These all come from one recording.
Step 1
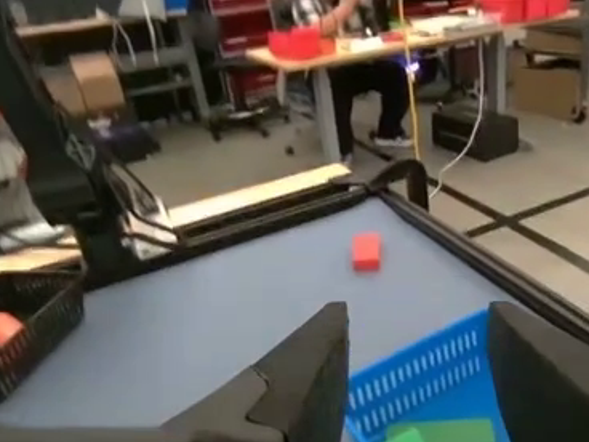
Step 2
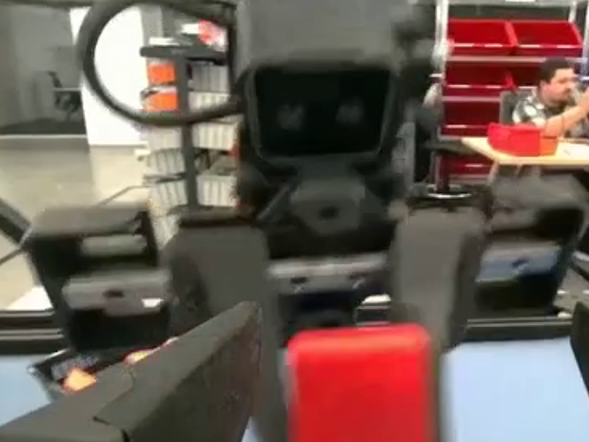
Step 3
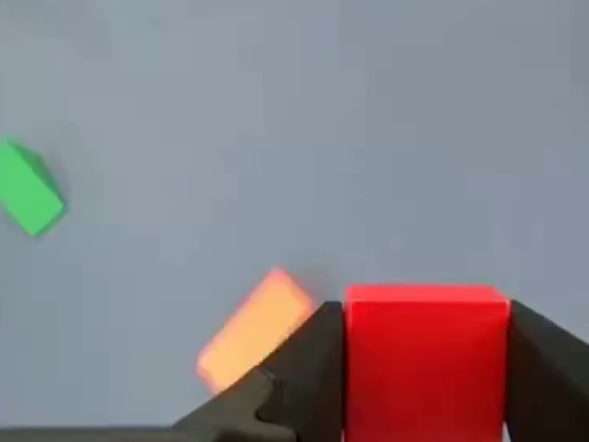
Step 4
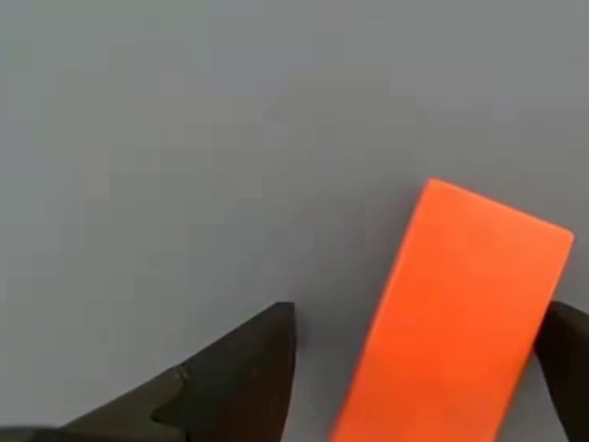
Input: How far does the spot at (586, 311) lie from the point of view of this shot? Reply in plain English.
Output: From the lens, the spot at (586, 311) is about 0.10 m away.
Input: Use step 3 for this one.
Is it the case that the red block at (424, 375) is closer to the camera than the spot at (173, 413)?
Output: Yes
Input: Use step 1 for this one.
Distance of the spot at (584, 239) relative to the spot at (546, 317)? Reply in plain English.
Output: The real-world distance between the spot at (546, 317) and the spot at (584, 239) is approximately 1.85 m.
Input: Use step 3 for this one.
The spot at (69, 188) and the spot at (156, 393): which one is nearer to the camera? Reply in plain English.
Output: Between the spot at (69, 188) and the spot at (156, 393), the one that comes first in depth is the spot at (156, 393).
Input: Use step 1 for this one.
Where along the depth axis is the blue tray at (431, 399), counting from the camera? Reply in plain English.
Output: In camera coordinates, the blue tray at (431, 399) has a depth of 0.38 m.
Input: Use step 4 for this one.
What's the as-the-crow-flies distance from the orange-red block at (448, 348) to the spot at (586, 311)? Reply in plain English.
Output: The direct distance between the orange-red block at (448, 348) and the spot at (586, 311) works out to 0.04 m.
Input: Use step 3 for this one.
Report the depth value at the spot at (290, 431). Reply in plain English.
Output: The photo places the spot at (290, 431) at a depth of 0.06 m.
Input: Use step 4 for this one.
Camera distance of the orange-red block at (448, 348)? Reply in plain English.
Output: The orange-red block at (448, 348) sits 0.09 m from the camera.
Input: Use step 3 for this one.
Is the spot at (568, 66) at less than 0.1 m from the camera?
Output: No
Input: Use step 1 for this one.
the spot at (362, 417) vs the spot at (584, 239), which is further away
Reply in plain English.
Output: From the camera's viewpoint, the farther of the spot at (362, 417) and the spot at (584, 239) is the spot at (584, 239).
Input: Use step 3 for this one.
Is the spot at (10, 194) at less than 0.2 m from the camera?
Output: No
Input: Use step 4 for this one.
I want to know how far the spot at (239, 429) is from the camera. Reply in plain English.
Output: The spot at (239, 429) has a depth from the camera of 0.07 m.
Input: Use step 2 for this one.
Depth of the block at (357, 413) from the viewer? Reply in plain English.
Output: The block at (357, 413) is at a depth of 0.11 m.
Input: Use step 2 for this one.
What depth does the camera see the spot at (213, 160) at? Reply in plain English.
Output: From where the picture was taken, the spot at (213, 160) is about 2.77 m away.
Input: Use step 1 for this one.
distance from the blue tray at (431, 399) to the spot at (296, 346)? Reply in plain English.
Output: From the blue tray at (431, 399) to the spot at (296, 346) it is 0.34 m.
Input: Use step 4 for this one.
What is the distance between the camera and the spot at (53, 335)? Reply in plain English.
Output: The camera is separated from the spot at (53, 335) by 0.11 m.
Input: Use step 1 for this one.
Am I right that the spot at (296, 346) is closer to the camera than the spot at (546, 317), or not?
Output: Yes
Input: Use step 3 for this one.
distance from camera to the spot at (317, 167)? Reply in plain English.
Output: The z-distance from the camera to the spot at (317, 167) is 0.29 m.
